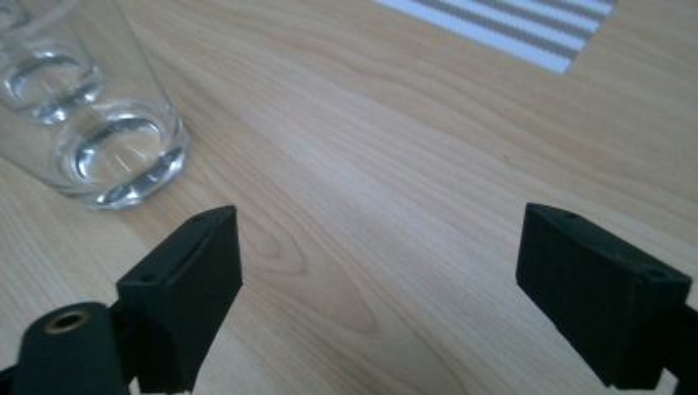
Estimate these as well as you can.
distance from the point at (176,130) to the point at (191,106) in centimetres? Leave out the unit. 3.0
Which has more distance from the camera: the point at (191,106) or the point at (687,186)? point at (191,106)
Which has the larger depth value, the point at (140,226) or the point at (400,329)? point at (140,226)
What depth would a depth sensor at the camera report for the point at (176,130) in centimetres? Leave out the unit. 18.0
Tell me the distance from the viewpoint to the point at (609,203). Answer in centimetres. Leave out the unit. 15.8
